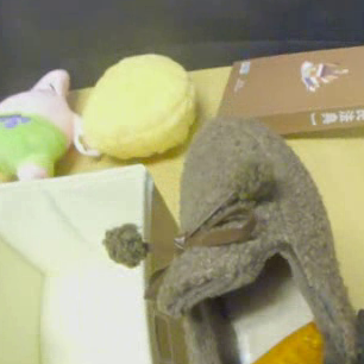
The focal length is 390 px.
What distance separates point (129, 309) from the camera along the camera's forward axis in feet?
1.306

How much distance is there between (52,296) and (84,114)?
0.277 m

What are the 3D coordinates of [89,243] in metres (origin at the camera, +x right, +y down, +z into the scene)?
(-0.096, 0.067, 0.378)

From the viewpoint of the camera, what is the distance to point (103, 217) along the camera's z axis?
340 mm

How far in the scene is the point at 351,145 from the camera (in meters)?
0.501

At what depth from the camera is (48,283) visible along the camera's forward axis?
0.441 meters

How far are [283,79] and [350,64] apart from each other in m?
0.110

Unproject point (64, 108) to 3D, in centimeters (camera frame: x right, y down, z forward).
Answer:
(-19.5, -12.3, 59.2)

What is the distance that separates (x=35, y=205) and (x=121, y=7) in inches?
25.76

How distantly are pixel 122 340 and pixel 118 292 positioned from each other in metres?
0.062

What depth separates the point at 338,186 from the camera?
463 millimetres

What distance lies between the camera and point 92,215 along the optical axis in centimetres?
34.3

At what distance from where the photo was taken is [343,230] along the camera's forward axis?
420mm

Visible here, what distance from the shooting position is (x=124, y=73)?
1.828 feet

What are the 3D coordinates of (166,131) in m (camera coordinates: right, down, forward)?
(-0.023, -0.074, 0.515)

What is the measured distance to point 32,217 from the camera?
0.359m

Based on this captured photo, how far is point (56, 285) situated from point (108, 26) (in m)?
0.678

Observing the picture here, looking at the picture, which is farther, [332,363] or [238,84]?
[238,84]

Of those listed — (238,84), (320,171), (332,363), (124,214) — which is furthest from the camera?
(238,84)

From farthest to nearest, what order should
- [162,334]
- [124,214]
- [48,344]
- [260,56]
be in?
[260,56], [48,344], [124,214], [162,334]

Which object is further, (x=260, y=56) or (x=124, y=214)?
(x=260, y=56)

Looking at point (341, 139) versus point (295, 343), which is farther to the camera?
point (341, 139)

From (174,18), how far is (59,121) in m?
0.443
